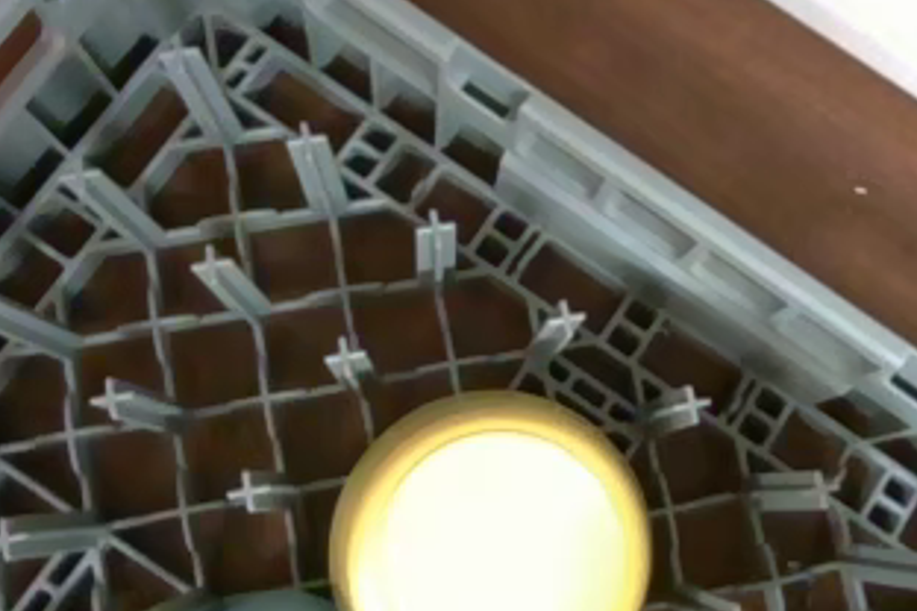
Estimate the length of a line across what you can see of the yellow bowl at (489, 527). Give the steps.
Real span ≈ 10.6 cm
Edge pixels: (330, 553), (648, 553)
Span in the image = 648 - 330 = 318 px
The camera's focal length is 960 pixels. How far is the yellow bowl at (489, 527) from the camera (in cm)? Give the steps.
Depth = focal length × real span / span in the image = 960 × 10.6 / 318 = 32.0 cm
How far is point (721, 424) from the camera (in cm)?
41.1
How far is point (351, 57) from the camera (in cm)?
41.1
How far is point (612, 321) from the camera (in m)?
0.412
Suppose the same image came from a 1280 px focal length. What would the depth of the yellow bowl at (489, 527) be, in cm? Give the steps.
Depth = focal length × real span / span in the image = 1280 × 10.6 / 318 = 42.7 cm
